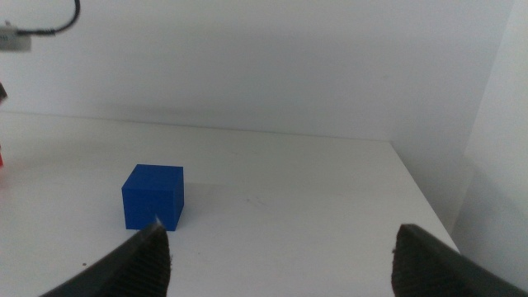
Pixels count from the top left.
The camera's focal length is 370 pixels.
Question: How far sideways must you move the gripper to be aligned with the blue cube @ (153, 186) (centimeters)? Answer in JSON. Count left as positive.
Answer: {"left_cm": 11.7}

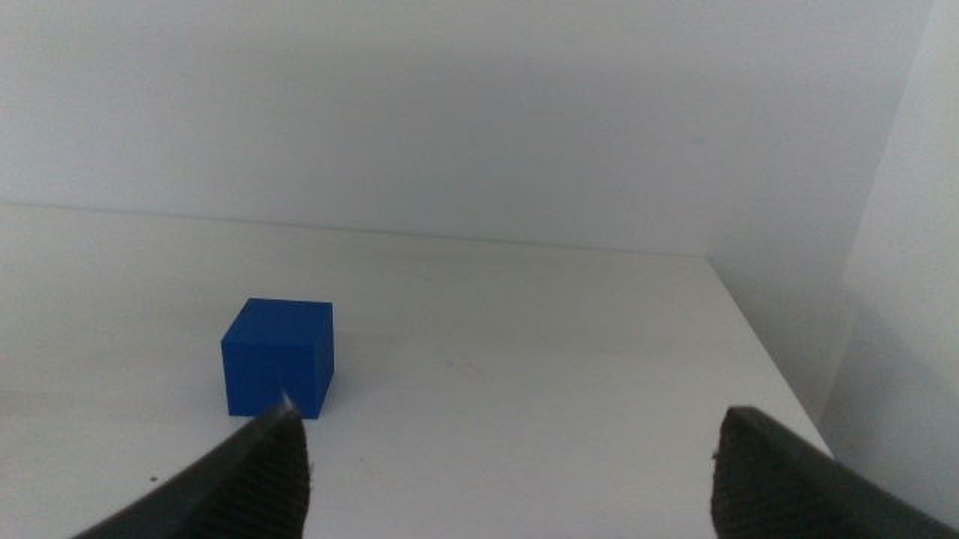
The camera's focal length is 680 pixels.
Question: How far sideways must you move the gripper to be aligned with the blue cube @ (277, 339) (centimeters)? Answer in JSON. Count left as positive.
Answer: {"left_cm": 11.7}

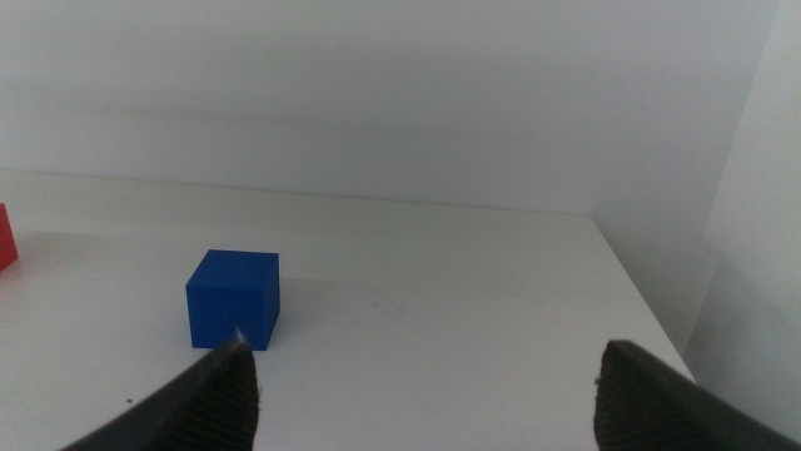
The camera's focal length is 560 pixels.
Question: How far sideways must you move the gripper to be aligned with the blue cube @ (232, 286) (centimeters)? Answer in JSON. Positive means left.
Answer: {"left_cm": 11.6}

